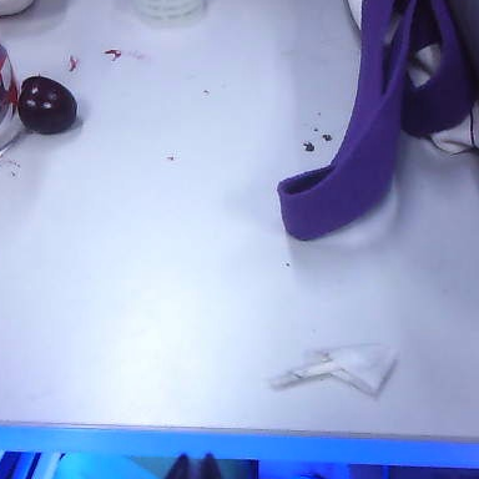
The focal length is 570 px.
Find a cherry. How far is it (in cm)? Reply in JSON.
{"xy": [48, 105], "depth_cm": 28.0}
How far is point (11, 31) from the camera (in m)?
0.35
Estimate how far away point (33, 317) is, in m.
0.22
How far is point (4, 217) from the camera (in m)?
0.26
